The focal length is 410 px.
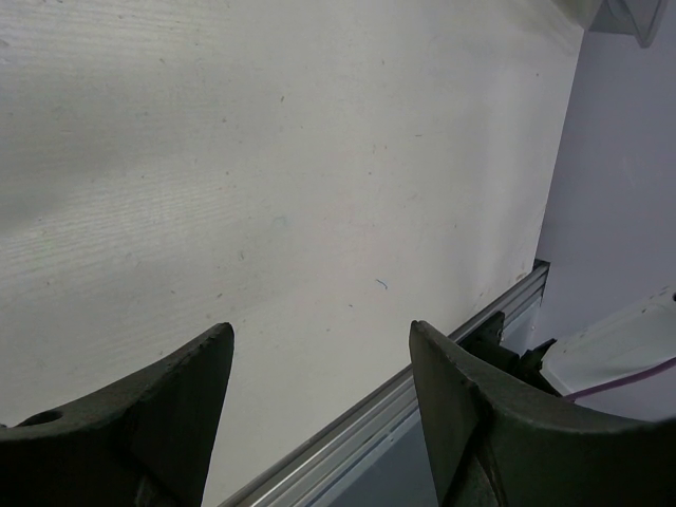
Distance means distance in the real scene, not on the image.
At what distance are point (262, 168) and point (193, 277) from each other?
82mm

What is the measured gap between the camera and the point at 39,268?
0.19 metres

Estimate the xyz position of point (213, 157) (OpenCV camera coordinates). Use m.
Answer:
(-0.077, -0.058, 0.241)

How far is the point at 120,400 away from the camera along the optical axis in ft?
0.26

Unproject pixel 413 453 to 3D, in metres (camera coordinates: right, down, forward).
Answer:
(0.098, 0.282, 0.587)

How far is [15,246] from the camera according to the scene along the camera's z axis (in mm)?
184

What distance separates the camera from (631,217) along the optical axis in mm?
675

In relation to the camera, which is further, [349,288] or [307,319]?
[349,288]

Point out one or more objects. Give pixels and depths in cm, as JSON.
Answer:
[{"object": "table", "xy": [265, 158], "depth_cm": 26.8}]

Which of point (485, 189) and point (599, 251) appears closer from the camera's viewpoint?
point (485, 189)

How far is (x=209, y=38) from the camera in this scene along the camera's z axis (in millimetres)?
219

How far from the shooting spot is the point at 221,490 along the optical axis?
32.9 centimetres

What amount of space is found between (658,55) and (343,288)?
0.60 metres

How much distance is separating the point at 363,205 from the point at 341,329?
116 millimetres

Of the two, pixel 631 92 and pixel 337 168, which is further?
pixel 631 92

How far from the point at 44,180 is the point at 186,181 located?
67 millimetres

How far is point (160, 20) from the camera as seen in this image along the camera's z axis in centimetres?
19.9

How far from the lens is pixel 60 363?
0.697 ft
